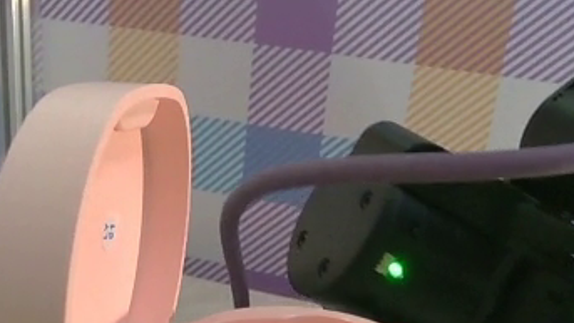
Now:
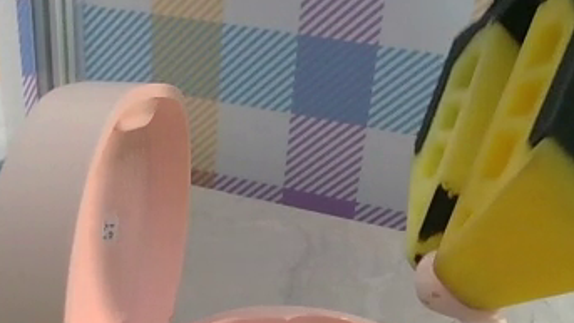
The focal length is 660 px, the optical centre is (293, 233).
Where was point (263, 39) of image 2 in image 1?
[214, 128]
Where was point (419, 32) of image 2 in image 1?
[359, 123]
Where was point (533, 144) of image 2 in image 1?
moved
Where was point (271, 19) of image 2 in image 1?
[222, 109]
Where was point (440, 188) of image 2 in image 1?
moved
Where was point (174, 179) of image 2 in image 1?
moved
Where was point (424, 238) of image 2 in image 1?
moved
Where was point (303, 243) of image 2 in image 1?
out of view
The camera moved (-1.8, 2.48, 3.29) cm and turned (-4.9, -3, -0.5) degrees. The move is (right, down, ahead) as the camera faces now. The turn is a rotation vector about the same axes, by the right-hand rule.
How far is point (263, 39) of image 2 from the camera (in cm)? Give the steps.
In image 1: (214, 128)
Lens distortion: small
With the camera's turn undone = (214, 128) rotated by (4.9, 3, 0.5) degrees = (249, 69)
Shift in y = 69 - 39 = 30 px
Pixels from centre = 69 - 233 = -164 px
Depth = (focal length · move down - pixels from centre · move ahead) / shift = (660 · 2.48 - (-164) · 3.29) / 30 = (1636.8 - (-539.56)) / 30 = 2176.36 / 30 = 72.5 cm
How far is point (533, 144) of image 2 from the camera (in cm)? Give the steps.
In image 1: it moved, so can't triangulate
Estimated depth ≈ 11.8 cm
